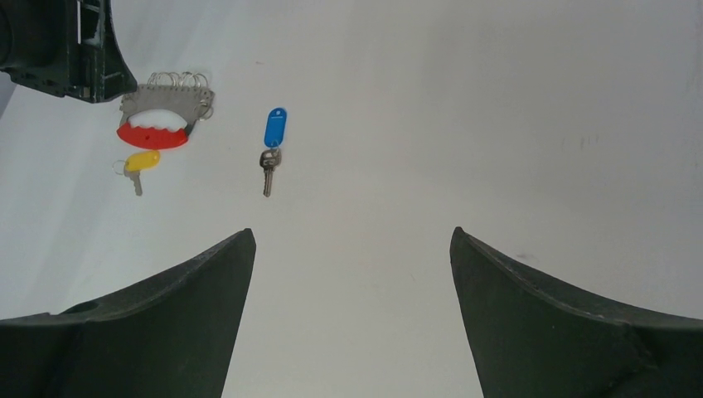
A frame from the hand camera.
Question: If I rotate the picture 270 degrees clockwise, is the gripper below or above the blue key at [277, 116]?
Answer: above

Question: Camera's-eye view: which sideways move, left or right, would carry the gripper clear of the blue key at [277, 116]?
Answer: right

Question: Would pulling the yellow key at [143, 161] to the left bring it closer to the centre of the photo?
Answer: no

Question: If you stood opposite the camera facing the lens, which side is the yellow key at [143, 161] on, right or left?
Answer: right

